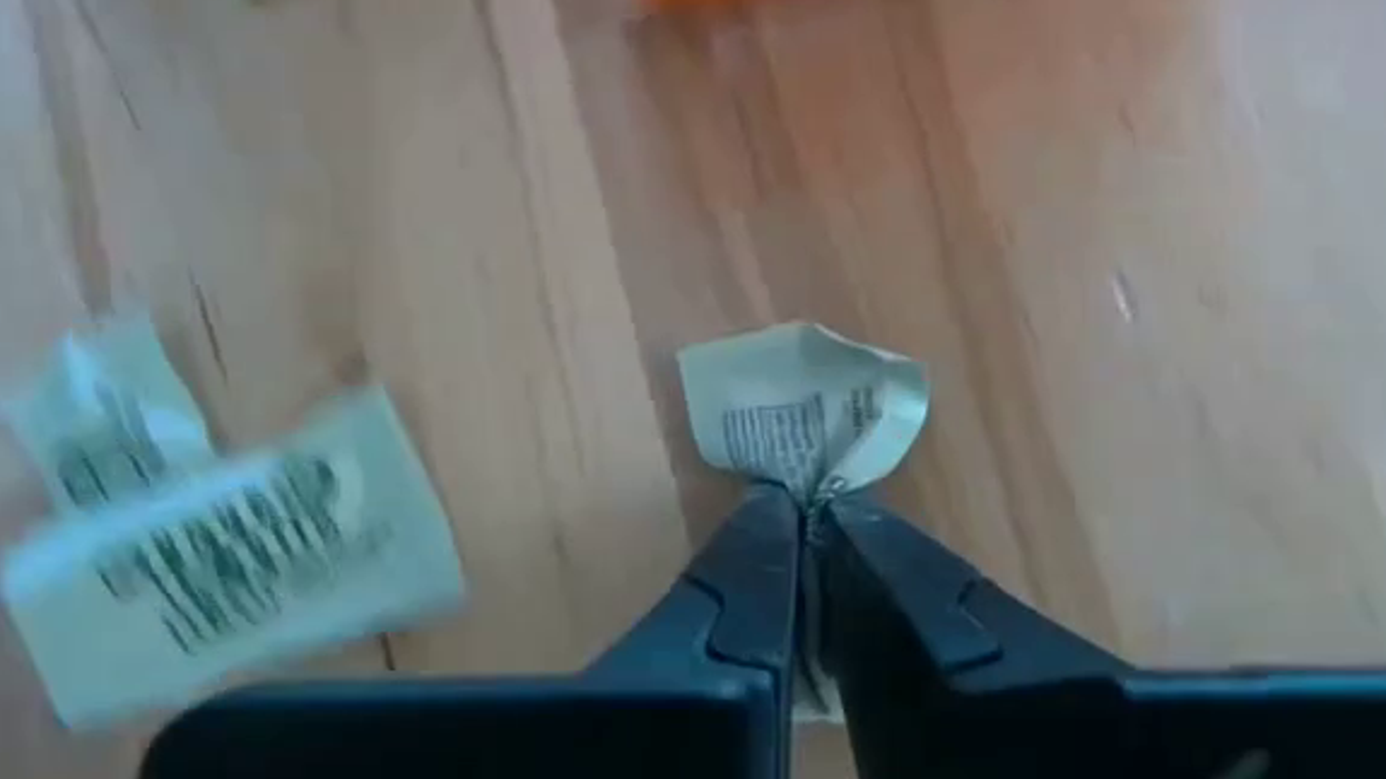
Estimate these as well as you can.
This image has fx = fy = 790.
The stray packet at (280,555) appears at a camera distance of 12 centimeters.
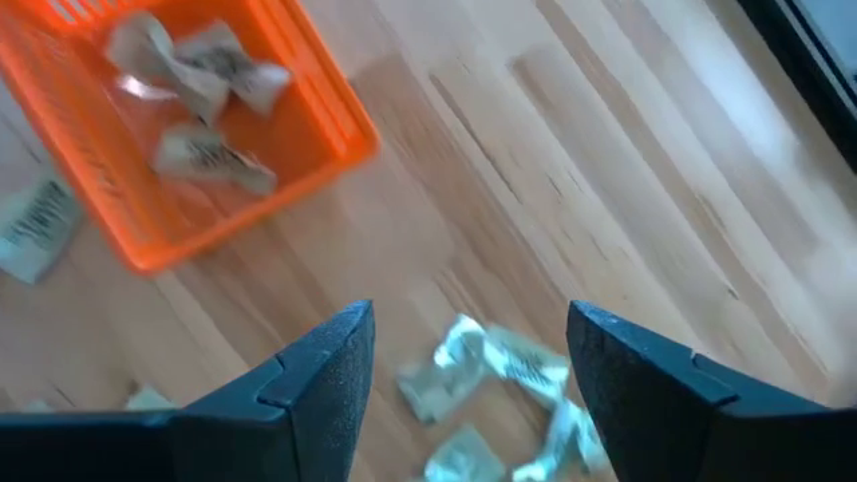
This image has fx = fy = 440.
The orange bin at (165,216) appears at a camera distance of 22 centimeters.
